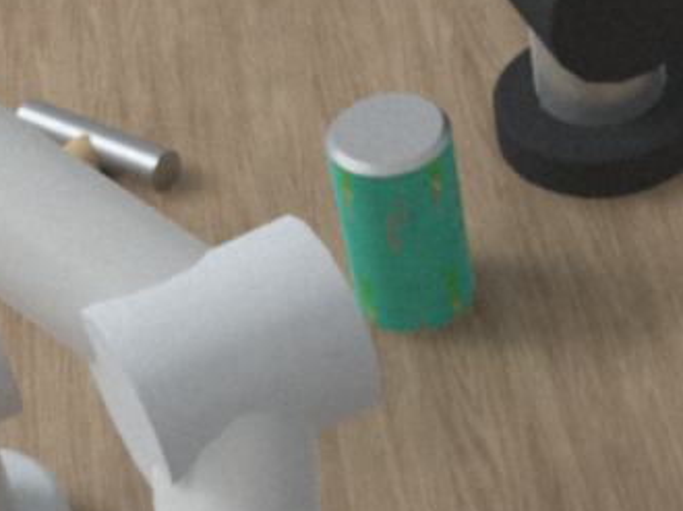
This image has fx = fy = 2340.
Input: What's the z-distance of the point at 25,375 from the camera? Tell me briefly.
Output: Estimated at 1.30 m.
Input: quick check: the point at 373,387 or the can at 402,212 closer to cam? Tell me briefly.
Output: That would be the point at 373,387.
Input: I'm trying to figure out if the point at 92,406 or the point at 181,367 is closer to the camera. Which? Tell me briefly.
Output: It's the point at 181,367.
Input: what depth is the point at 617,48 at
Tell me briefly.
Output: 1.27 m.
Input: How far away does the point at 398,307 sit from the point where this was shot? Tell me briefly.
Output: Somewhere near 1.26 m.
